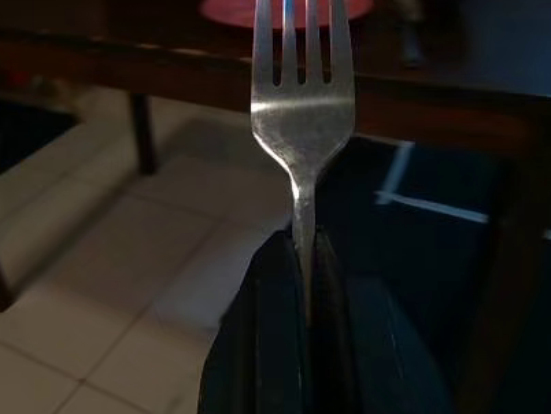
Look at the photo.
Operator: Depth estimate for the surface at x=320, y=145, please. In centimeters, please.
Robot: 11.2 centimeters.
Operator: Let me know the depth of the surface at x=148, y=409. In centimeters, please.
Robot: 93.3 centimeters.
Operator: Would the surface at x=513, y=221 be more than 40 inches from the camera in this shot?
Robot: No.
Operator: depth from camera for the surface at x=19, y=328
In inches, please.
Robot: 42.0 inches.
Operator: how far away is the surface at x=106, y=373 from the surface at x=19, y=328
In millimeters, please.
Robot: 222 millimeters.
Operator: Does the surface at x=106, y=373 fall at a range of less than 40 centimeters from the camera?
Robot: No.
